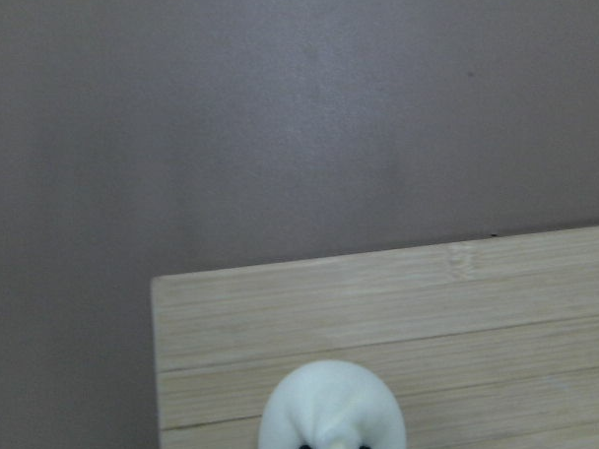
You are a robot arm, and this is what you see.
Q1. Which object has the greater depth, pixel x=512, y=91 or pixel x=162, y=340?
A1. Pixel x=512, y=91.

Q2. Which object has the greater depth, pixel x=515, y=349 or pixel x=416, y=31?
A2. Pixel x=416, y=31.

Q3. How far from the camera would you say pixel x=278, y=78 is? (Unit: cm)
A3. Roughly 25.7cm.

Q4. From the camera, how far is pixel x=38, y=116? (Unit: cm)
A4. Roughly 24.0cm.

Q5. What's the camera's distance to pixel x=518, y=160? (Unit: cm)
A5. Roughly 25.5cm.

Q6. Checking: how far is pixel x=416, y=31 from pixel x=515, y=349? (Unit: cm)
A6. Roughly 18.7cm.

